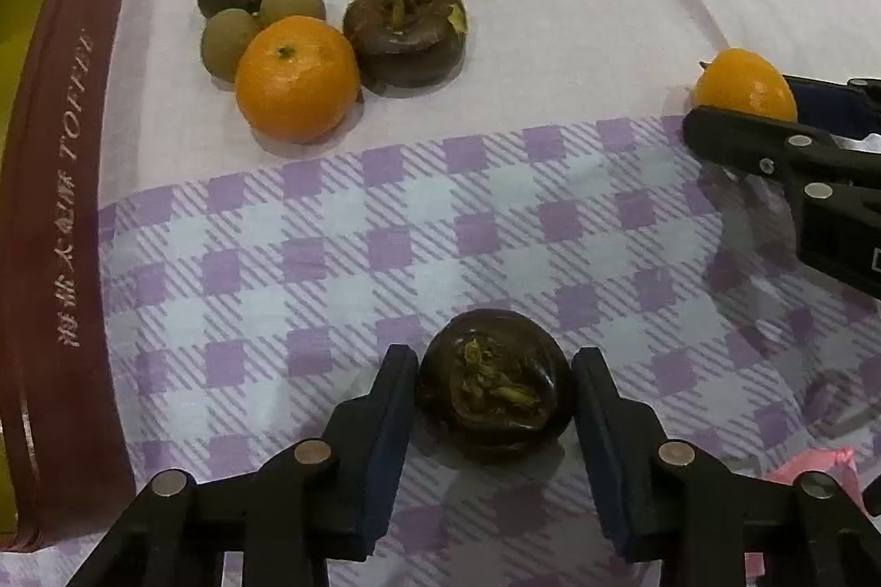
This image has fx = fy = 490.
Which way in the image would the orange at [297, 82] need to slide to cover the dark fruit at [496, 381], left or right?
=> right
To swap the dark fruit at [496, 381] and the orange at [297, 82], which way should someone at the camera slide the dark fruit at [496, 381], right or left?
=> left
